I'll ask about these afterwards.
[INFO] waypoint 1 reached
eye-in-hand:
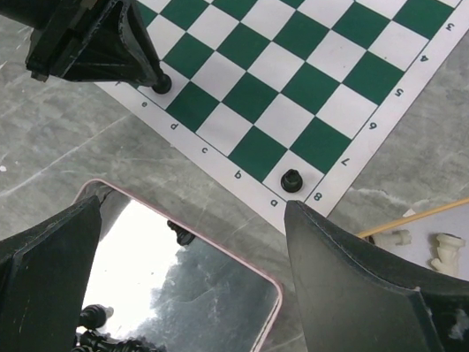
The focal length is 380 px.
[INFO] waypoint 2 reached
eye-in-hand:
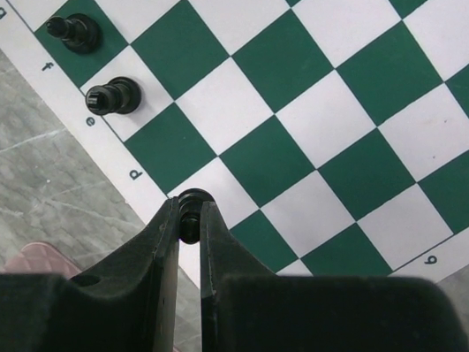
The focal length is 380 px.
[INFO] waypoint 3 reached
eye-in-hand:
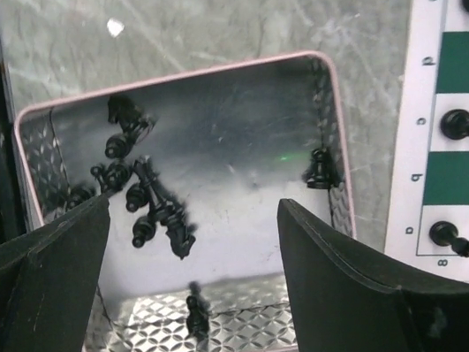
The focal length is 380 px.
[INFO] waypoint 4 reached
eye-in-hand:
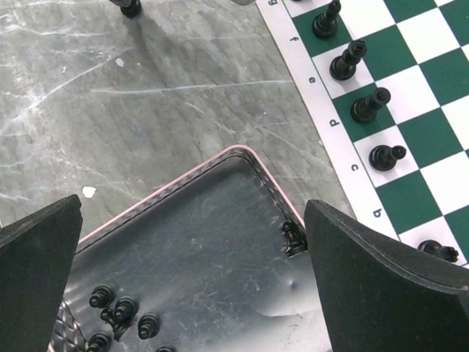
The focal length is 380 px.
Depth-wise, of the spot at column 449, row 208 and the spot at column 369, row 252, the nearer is the spot at column 369, row 252.
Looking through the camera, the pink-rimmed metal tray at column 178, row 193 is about 0.286 m away.
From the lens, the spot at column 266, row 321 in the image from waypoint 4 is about 0.278 m away.
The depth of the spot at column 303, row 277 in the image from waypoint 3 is 0.111 m.
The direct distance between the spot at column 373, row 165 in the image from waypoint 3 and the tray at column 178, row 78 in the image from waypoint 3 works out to 0.140 m.
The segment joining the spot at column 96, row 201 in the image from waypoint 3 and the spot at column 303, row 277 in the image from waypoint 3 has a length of 0.074 m.
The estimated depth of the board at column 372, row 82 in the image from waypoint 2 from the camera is 0.195 m.
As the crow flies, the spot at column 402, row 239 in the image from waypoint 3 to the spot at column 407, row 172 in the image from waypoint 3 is 0.047 m.
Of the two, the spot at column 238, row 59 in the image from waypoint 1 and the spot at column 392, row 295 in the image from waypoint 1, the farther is the spot at column 238, row 59 in the image from waypoint 1.
